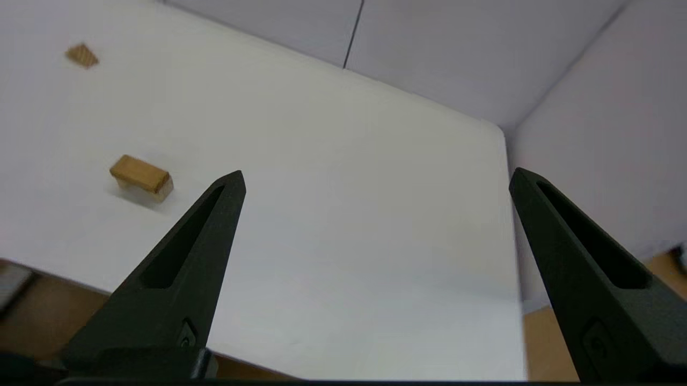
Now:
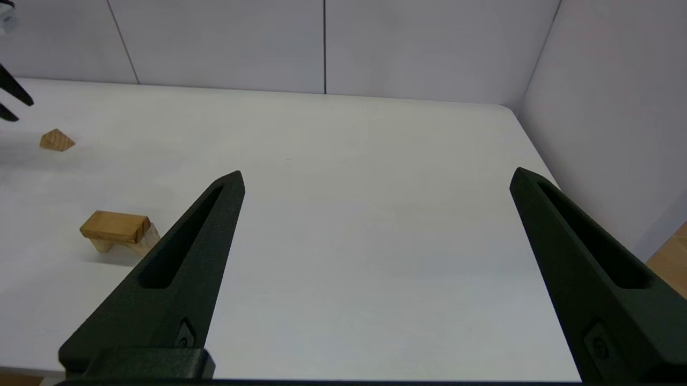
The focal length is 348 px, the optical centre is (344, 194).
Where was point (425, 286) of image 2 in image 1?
[377, 283]
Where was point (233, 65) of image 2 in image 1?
[263, 15]
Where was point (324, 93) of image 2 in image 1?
[344, 67]
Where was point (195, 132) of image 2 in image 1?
[214, 80]
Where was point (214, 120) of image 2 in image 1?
[234, 69]
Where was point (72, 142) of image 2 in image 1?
[96, 61]
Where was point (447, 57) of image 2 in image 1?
[464, 68]
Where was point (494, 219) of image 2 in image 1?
[449, 238]
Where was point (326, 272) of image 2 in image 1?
[303, 252]
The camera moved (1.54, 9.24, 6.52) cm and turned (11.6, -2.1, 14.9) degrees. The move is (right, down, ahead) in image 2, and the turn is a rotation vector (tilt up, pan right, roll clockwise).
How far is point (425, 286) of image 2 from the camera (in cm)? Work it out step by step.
Match in image 1: (377, 283)
Lens distortion: small
Corrected for the turn = (377, 283) rotated by (-11.6, 2.1, -14.9) degrees = (426, 349)
Parallax in y = 349 - 286 = 63 px
Pixels from centre = 349 - 194 = 155 px
Depth = (focal length · move down - pixels from centre · move ahead) / parallax = (348 · 9.24 - 155 · 6.52) / 63 = (3215.52 - 1010.6) / 63 = 2204.92 / 63 = 35.0 cm
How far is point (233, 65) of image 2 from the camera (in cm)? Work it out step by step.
Match in image 1: (263, 15)
Lens distortion: small
Corrected for the turn = (263, 15) rotated by (-11.6, 2.1, -14.9) degrees = (250, 120)
Parallax in y = 120 - 65 = 55 px
Pixels from centre = 120 - 194 = -74 px
Depth = (focal length · move down - pixels from centre · move ahead) / parallax = (348 · 9.24 - (-74) · 6.52) / 55 = (3215.52 - (-482.48)) / 55 = 3698 / 55 = 67.2 cm
